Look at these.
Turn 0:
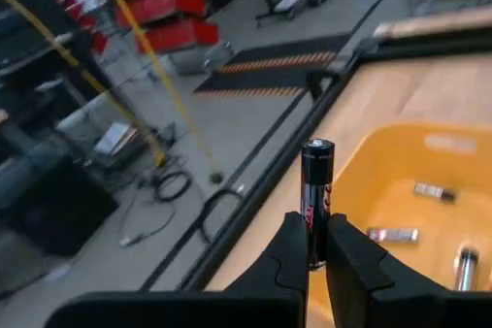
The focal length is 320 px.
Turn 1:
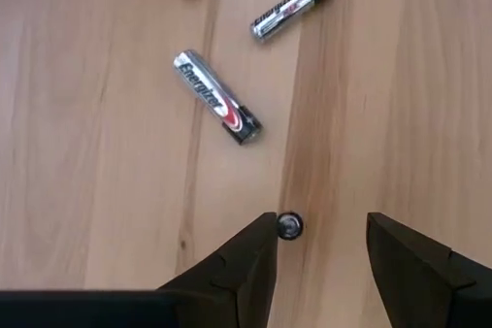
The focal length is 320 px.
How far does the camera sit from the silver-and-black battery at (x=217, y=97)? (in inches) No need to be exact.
6 in.
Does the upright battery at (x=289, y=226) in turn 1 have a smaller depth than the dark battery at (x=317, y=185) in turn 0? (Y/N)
N.
